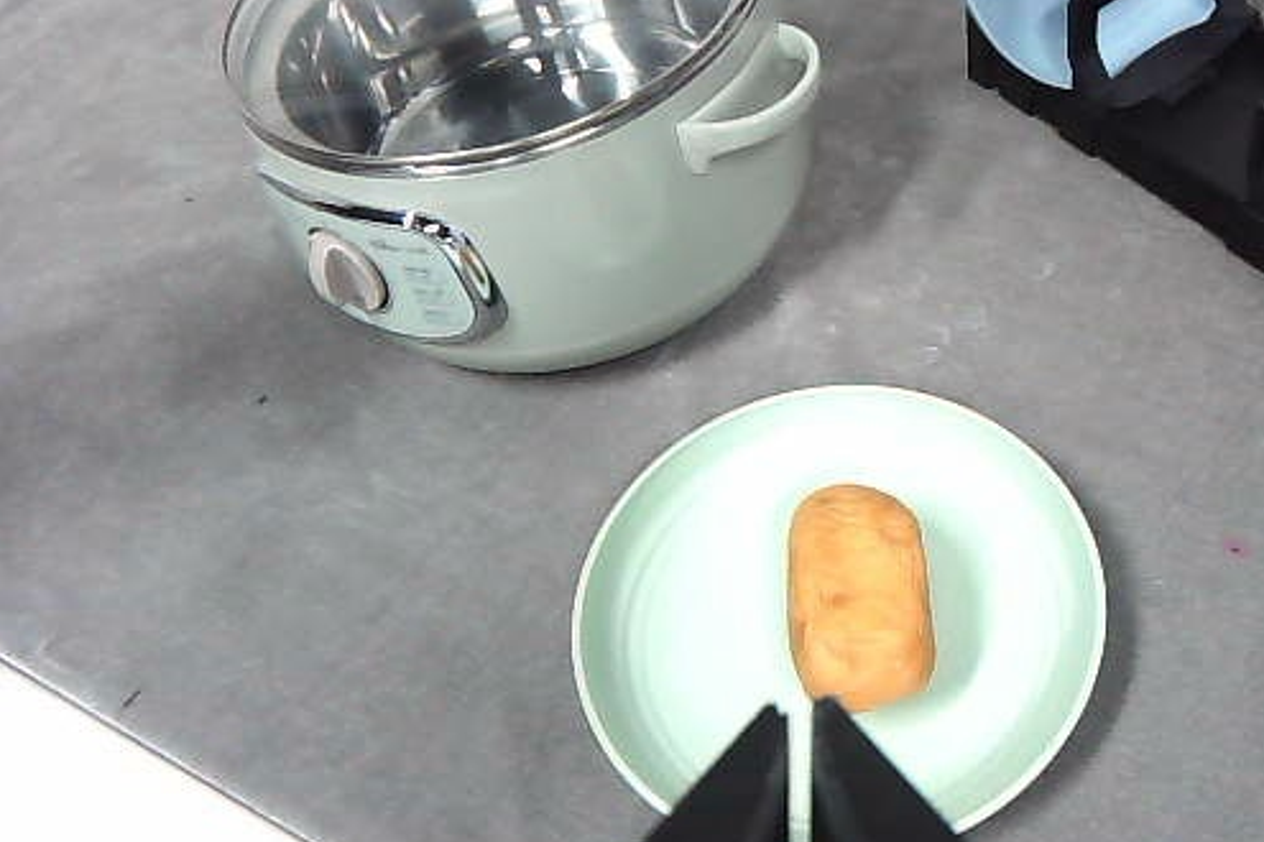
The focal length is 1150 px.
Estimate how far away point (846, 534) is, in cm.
41.3
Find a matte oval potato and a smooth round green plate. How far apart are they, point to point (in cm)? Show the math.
Matte oval potato: at (861, 593), depth ≈ 39.8 cm
Smooth round green plate: at (670, 621), depth ≈ 45.5 cm
Difference across the image ≈ 7.4 cm
Depth difference = 45.5 − 39.8 = 5.7 cm
Distance = √(difference across the image² + depth difference²) = √(7.4² + 5.7²) = 9.3 cm
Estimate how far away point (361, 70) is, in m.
0.541
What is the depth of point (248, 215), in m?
0.647
